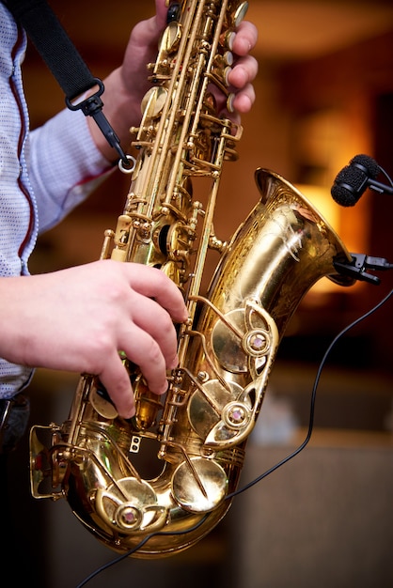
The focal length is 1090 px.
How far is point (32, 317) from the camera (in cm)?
68.4
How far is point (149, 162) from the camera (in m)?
0.86
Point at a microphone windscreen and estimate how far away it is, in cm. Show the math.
Position in the image: (348, 186)
Edges: (340, 205), (355, 167)
Size in the image = sqrt((355 - 340)**2 + (205 - 167)**2) = 41 px
Real size ~ 3.2 cm
Depth = focal length * real size / size in the image = 1090 * 3.2 / 41 = 85.1 cm
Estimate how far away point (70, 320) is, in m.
0.68
